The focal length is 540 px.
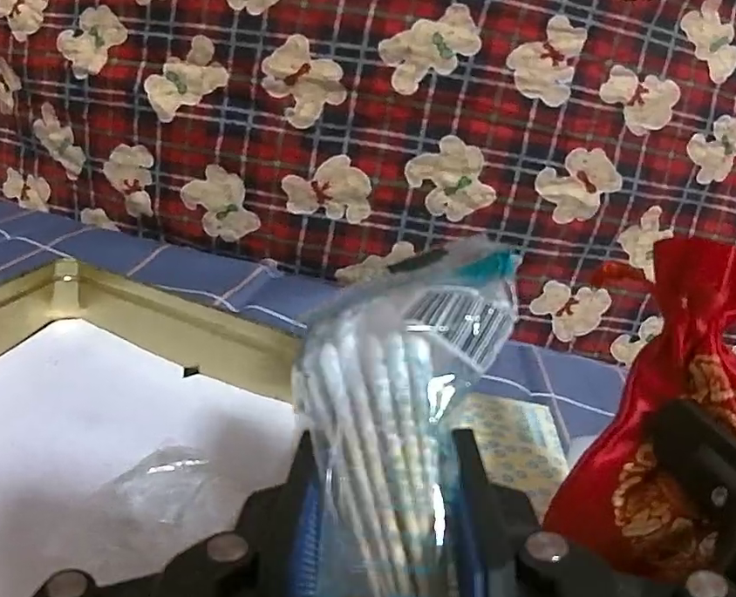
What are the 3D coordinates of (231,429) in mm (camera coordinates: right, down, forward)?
(-68, 64, 251)

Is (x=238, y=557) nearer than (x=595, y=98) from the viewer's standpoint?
Yes

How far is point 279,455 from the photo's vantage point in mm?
243

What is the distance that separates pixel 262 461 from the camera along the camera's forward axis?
0.776ft

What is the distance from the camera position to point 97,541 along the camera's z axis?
0.160 meters

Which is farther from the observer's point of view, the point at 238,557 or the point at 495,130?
the point at 495,130

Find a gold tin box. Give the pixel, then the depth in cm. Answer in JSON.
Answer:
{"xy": [192, 317], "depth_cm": 27.9}

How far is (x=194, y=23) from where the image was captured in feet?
1.261

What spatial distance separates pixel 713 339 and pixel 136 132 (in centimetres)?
45.9

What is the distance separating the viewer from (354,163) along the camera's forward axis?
42.9 centimetres

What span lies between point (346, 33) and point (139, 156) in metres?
0.215

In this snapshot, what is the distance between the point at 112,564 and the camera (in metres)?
0.153

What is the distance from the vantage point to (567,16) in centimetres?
36.2

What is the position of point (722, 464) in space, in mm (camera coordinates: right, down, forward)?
(88, 41, 107)

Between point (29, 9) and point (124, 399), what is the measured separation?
41.3cm

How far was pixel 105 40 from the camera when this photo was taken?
0.398 meters

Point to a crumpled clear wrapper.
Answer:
(166, 482)

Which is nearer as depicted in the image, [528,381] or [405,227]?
[528,381]

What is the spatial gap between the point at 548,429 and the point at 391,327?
0.159 metres
